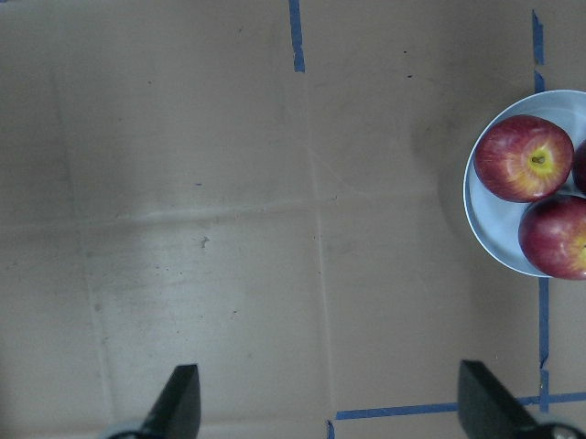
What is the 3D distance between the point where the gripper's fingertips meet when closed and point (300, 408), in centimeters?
34.6

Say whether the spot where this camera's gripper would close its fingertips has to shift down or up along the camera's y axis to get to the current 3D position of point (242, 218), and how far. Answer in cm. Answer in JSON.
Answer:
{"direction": "up", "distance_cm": 6.1}

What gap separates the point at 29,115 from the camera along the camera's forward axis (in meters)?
0.432

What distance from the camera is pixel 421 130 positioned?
1.406ft

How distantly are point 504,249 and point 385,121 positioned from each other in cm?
17.9

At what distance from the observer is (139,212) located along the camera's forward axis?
444 millimetres

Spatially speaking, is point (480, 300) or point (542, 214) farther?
point (480, 300)

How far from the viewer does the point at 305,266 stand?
0.450 metres

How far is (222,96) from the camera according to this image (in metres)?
0.427

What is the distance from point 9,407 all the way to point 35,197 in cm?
24.3

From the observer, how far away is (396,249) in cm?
44.6

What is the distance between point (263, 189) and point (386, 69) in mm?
172

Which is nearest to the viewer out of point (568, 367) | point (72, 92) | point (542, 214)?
point (542, 214)

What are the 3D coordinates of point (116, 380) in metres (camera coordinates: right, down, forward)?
(-0.197, 0.176, 0.470)

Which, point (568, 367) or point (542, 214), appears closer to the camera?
point (542, 214)

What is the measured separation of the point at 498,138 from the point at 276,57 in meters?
0.221

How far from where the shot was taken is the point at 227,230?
446mm

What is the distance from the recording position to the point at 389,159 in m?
0.433

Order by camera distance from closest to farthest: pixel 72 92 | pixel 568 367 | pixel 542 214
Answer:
pixel 542 214
pixel 72 92
pixel 568 367

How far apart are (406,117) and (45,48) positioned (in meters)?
0.368

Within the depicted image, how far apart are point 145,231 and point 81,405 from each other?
0.214 meters

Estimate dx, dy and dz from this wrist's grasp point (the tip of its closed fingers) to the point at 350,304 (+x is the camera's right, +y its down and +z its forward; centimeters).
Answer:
(4.8, 3.1, 29.5)

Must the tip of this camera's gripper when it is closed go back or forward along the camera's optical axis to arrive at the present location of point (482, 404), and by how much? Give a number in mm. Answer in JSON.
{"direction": "back", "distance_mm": 34}

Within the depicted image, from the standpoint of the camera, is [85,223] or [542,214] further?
[85,223]

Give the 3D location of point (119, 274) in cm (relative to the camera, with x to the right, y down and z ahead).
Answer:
(-18.7, 5.8, 45.4)

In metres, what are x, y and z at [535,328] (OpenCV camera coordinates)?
(0.259, 0.116, 0.456)

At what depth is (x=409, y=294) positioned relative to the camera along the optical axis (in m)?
0.453
